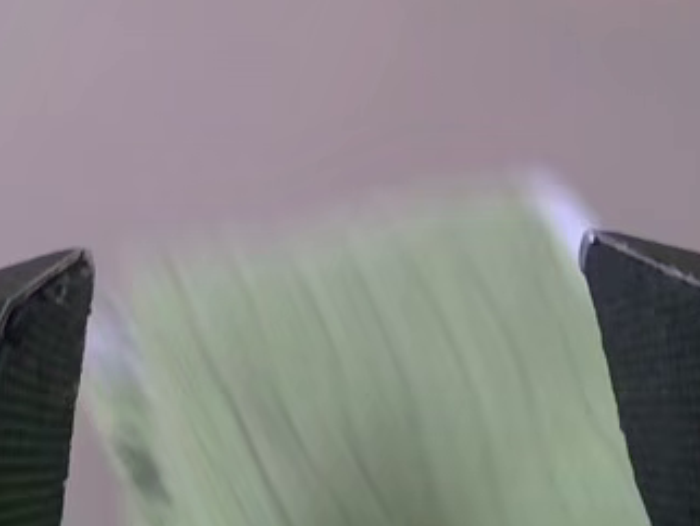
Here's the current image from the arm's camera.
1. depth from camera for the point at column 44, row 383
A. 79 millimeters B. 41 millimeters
A
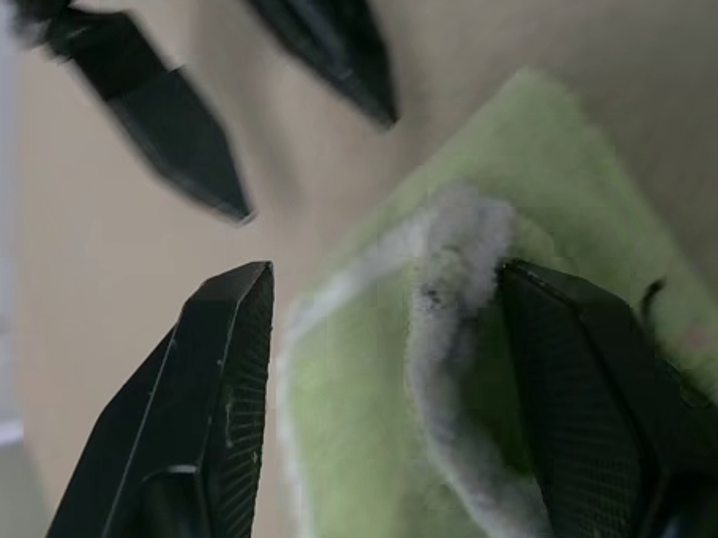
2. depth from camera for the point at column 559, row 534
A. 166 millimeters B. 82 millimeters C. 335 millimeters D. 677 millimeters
B
